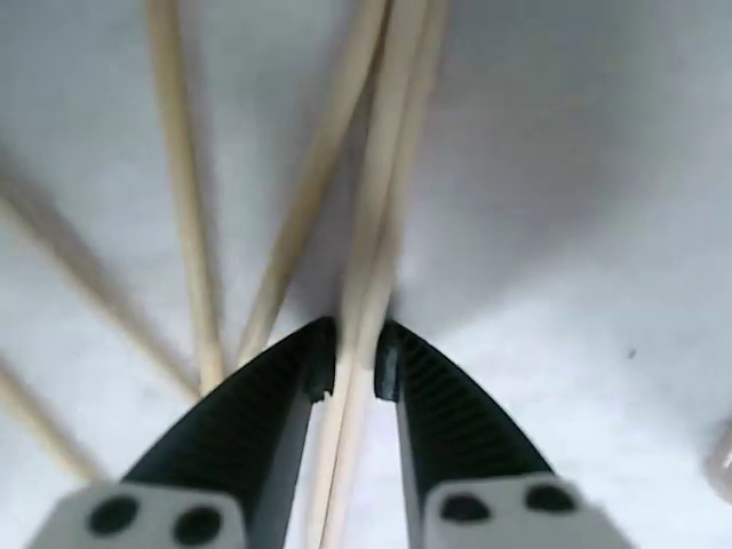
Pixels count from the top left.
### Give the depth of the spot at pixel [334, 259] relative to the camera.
132 mm

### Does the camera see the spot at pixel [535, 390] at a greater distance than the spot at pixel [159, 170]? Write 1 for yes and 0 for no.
1

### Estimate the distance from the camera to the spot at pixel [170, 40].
105 mm

